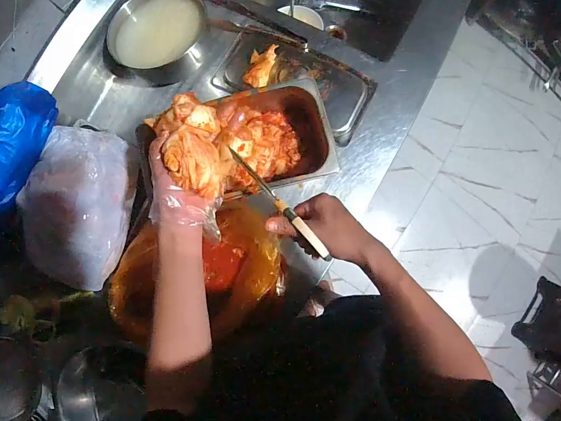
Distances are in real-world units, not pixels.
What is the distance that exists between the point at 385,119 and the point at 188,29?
434 mm

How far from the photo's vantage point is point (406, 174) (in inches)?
57.10

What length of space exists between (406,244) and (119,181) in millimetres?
1250

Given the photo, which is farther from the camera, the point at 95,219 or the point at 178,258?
the point at 95,219

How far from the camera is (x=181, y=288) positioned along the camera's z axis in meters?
0.404

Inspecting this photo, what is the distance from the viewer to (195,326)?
395 mm

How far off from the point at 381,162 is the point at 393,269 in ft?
1.137

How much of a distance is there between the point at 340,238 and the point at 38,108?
0.505m

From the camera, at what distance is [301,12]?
952 millimetres

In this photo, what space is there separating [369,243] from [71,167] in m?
0.461

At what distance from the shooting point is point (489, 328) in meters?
1.431

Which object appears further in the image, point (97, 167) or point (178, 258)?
point (97, 167)

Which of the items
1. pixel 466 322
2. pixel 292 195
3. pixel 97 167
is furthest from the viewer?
pixel 466 322

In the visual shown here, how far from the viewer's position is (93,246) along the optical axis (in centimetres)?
54.0

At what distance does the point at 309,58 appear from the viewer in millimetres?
669

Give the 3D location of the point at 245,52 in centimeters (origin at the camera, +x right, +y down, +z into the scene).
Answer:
(-6.8, -34.3, 67.4)

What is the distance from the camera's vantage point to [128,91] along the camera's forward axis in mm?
682

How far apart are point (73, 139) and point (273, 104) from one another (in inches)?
13.98

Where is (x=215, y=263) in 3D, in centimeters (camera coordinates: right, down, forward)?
(-12.6, 10.3, 65.1)

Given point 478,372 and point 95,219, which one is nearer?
point 478,372

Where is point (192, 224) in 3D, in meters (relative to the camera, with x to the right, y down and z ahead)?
(-0.110, 0.017, 0.417)

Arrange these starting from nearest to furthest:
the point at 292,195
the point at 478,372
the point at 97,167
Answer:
the point at 478,372
the point at 97,167
the point at 292,195

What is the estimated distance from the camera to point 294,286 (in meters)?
0.661
